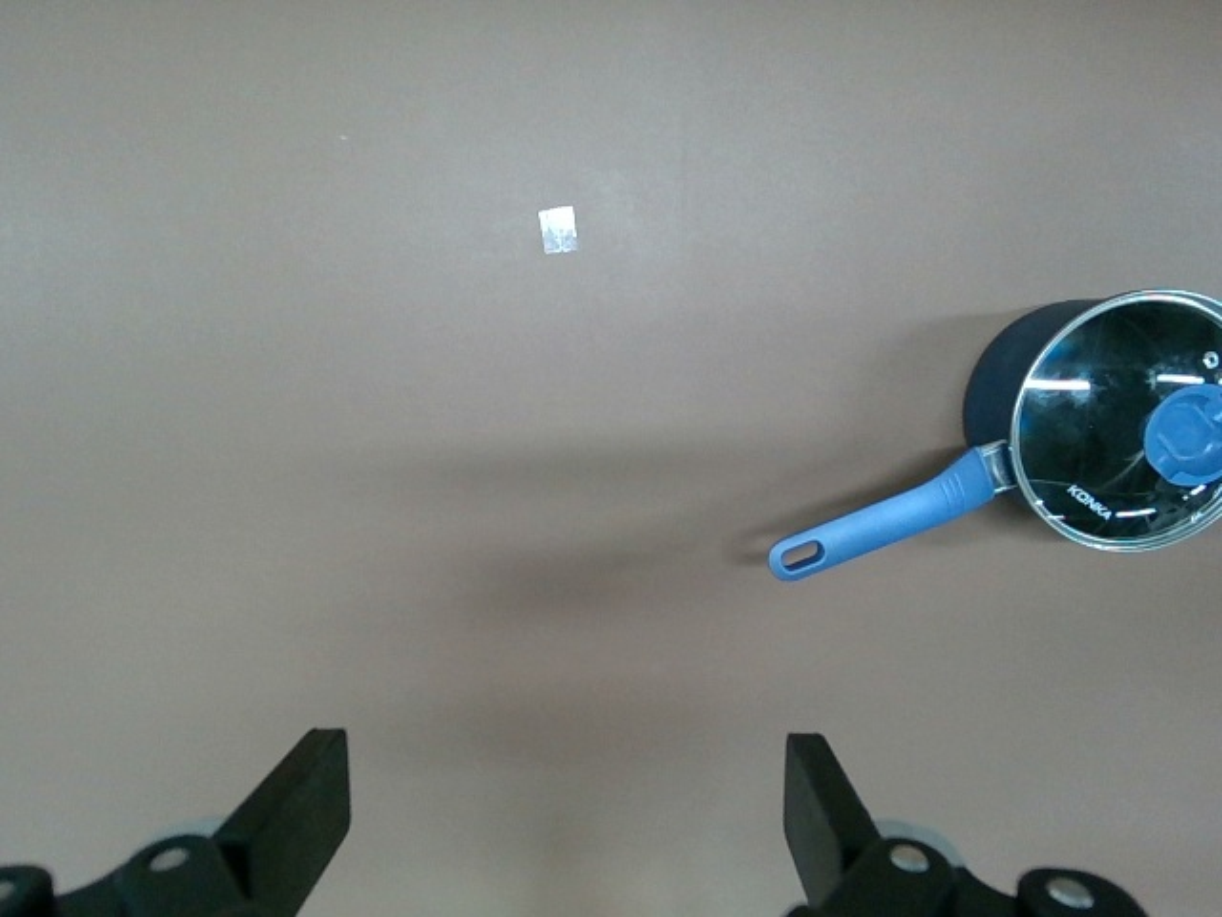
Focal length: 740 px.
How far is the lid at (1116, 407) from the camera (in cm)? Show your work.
True size ≈ 17.0 cm
Edge pixels: (1116, 298), (1116, 549)
Apparent size = 549 − 298 = 251 px
Distance from the camera = focal length × true size / apparent size = 740 × 17.0 / 251 = 50.1 cm
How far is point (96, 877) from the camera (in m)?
0.647
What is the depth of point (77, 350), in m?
0.546
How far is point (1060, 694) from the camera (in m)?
0.604
